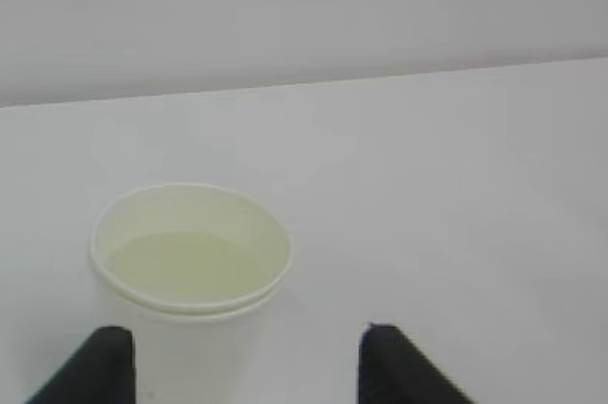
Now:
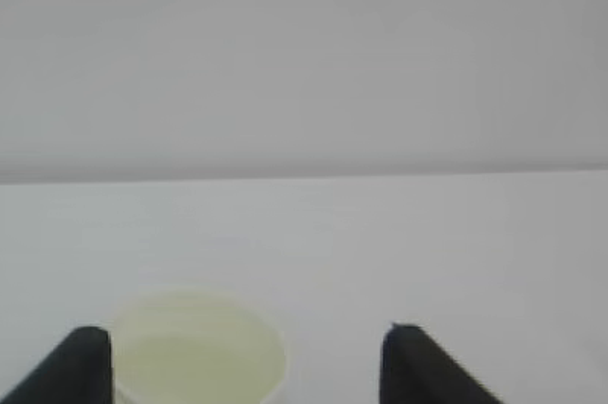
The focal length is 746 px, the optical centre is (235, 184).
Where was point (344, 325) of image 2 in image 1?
[349, 223]
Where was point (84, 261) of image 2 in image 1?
[76, 178]
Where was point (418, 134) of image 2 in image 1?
[413, 28]
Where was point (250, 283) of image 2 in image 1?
[249, 188]
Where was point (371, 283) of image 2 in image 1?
[374, 180]
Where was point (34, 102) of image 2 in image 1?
[7, 16]
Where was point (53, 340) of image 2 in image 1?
[51, 256]
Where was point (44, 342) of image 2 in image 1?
[41, 258]
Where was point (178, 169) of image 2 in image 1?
[166, 81]
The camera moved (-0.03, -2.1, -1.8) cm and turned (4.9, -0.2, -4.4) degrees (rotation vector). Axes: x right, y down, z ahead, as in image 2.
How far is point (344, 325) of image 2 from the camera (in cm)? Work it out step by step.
Match in image 1: (349, 223)
Lens distortion: small
With the camera's turn undone = (349, 223) rotated by (-4.9, 0.2, 4.4) degrees = (347, 296)
Disparity in y = 296 - 325 = -29 px
Pixels from centre = 296 - 184 = 112 px
Depth = (focal length * move down - pixels from centre * move ahead) / disparity = (746 * (-2.1) - 112 * (-1.8)) / (-29) = (-1566.6 - (-201.6)) / (-29) = -1365 / (-29) = 47.1 cm
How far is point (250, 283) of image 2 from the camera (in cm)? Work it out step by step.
Match in image 1: (249, 188)
Lens distortion: small
With the camera's turn undone = (249, 188) rotated by (-4.9, 0.2, 4.4) degrees = (249, 253)
Disparity in y = 253 - 283 = -30 px
Pixels from centre = 253 - 184 = 69 px
Depth = (focal length * move down - pixels from centre * move ahead) / disparity = (746 * (-2.1) - 69 * (-1.8)) / (-30) = (-1566.6 - (-124.2)) / (-30) = -1442.4 / (-30) = 48.1 cm
